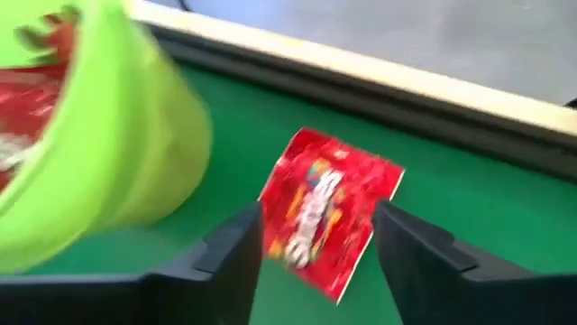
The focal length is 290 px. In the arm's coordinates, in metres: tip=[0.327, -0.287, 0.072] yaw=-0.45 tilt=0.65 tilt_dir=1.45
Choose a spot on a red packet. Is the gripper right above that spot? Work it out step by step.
Red packet: pixel (329, 209)
Going straight down, the gripper lands at: (338, 223)
Gap right in the image ≈ -0.005 m
Gap up in the image ≈ 0.008 m
Image right, in the arm's axes = (cos(yaw), sin(yaw)) = (cos(-0.45), sin(-0.45)) = (0.900, -0.435)
Image up, in the arm's axes = (-sin(yaw), cos(yaw)) = (0.435, 0.900)
Move = gap right × image right + gap up × image up = -0.005 × (0.900, -0.435) + 0.008 × (0.435, 0.900) = (-0.001, 0.009) m
New position = tip + move = (0.327, -0.287) + (-0.001, 0.009) = (0.326, -0.278) m
Distance to move = √((-0.001)² + 0.009²) = 0.009 m
Lined up (within 0.02 m)? 0.009 < 0.02, so yes
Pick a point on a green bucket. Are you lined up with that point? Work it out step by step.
Green bucket: pixel (100, 153)
Going straight down, the gripper lands at: (338, 223)
Gap right in the image ≈ -0.072 m
Gap up in the image ≈ 0.018 m
Image right, in the arm's axes = (cos(yaw), sin(yaw)) = (cos(-0.45), sin(-0.45)) = (0.900, -0.435)
Image up, in the arm's axes = (-sin(yaw), cos(yaw)) = (0.435, 0.900)
Move = gap right × image right + gap up × image up = -0.072 × (0.900, -0.435) + 0.018 × (0.435, 0.900) = (-0.057, 0.048) m
New position = tip + move = (0.327, -0.287) + (-0.057, 0.048) = (0.270, -0.239) m
Distance to move = √((-0.057)² + 0.048²) = 0.075 m
Lined up (within 0.02 m)? 0.075 ≥ 0.02, so no
